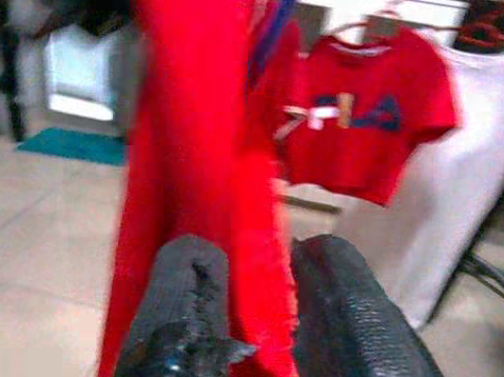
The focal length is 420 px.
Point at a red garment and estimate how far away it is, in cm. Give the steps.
Pixel: (380, 100)
Endpoints: (356, 196), (394, 37)
Size in the image = √((394 - 356)² + (196 - 37)²) = 163 px
Actual size ≈ 33.3 cm
Depth = focal length × actual size / size in the image = 420 × 33.3 / 163 = 85.8 cm
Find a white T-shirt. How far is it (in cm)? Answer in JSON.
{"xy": [412, 242], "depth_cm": 102.4}
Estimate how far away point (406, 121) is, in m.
0.845
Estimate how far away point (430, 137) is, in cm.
82.3
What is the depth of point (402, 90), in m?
0.849
